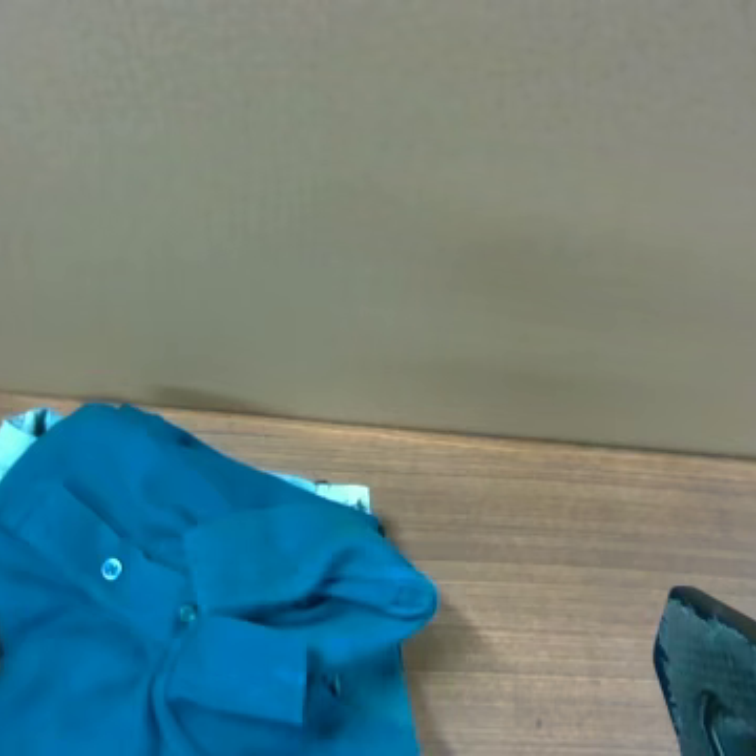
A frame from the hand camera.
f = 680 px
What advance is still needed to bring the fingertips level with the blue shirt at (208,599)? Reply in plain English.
Around 18.7 cm forward.
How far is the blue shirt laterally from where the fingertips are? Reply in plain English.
Looks like 6.2 cm to the left.
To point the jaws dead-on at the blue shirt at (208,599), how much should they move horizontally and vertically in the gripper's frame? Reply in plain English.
Shift 6.2 cm to the left and 17.8 cm down.
